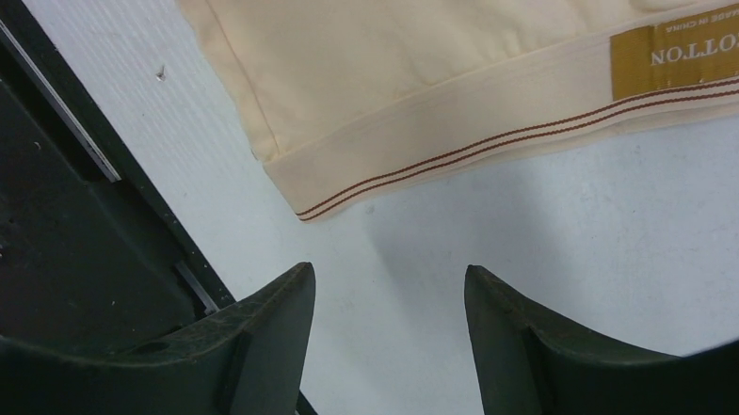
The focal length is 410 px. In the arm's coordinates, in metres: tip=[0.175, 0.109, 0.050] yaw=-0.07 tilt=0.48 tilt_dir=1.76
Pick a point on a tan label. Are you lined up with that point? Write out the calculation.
Tan label: pixel (719, 44)
Where the gripper would land: (401, 225)
Error right in the image ~ 0.110 m
Error up in the image ~ 0.078 m
Image right, in the arm's axes = (cos(yaw), sin(yaw)) = (cos(-0.07), sin(-0.07)) = (0.998, -0.070)
Image up, in the arm's axes = (-sin(yaw), cos(yaw)) = (0.070, 0.998)
Move = error right * image right + error up * image up = 0.110 * (0.998, -0.070) + 0.078 * (0.070, 0.998) = (0.115, 0.070) m
New position = tip + move = (0.175, 0.109) + (0.115, 0.070) = (0.290, 0.179) m
Distance to move = sqrt(0.115**2 + 0.070**2) = 0.135 m
Lined up (within 0.02 m)? 0.135 >= 0.02, so no
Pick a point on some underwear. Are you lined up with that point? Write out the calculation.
Underwear: pixel (394, 93)
Where the gripper would land: (401, 225)
Error right in the image ~ -0.003 m
Error up in the image ~ 0.059 m
Image right, in the arm's axes = (cos(yaw), sin(yaw)) = (cos(-0.07), sin(-0.07)) = (0.998, -0.070)
Image up, in the arm's axes = (-sin(yaw), cos(yaw)) = (0.070, 0.998)
Move = error right * image right + error up * image up = -0.003 * (0.998, -0.070) + 0.059 * (0.070, 0.998) = (0.001, 0.059) m
New position = tip + move = (0.175, 0.109) + (0.001, 0.059) = (0.176, 0.168) m
Distance to move = sqrt(0.001**2 + 0.059**2) = 0.059 m
Lined up (within 0.02 m)? 0.059 >= 0.02, so no
